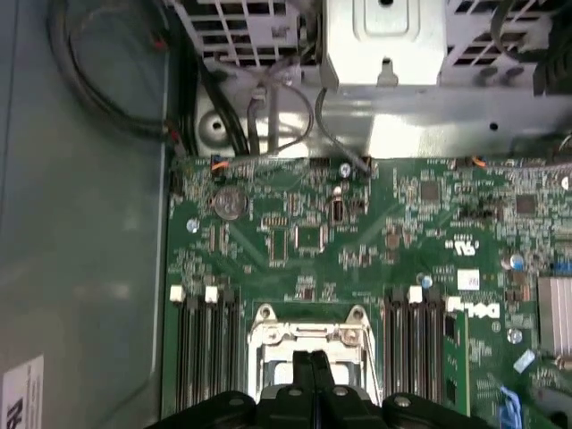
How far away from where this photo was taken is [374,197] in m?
0.22

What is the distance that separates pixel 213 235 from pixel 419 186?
13.1 cm

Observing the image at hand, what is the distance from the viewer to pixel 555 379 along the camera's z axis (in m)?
0.20

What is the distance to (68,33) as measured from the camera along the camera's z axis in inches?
4.80

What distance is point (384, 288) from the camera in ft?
0.70

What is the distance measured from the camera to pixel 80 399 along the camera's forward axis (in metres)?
0.14

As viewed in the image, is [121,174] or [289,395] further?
[121,174]

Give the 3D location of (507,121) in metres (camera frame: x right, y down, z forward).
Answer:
(0.147, -0.065, 0.232)

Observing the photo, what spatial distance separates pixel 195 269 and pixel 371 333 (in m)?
0.11

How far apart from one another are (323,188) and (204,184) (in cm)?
7.5

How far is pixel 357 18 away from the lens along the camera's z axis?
5.64 inches

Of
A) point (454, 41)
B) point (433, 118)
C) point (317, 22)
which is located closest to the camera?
point (317, 22)

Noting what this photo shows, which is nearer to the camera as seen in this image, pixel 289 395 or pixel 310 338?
pixel 289 395

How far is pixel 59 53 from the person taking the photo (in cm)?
12.2

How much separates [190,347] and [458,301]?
0.16m

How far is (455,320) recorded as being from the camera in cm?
18.9

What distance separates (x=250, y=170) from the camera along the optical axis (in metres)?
0.22

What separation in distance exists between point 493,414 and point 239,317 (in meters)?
0.16

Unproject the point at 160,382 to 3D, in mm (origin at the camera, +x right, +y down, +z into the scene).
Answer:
(-76, 100, 215)

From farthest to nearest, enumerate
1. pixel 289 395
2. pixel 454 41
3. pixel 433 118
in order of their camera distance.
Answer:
pixel 433 118 → pixel 454 41 → pixel 289 395

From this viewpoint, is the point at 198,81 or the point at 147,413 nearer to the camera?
the point at 147,413

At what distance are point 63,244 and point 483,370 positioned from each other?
0.23m

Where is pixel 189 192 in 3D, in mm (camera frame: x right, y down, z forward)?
(-60, -17, 223)
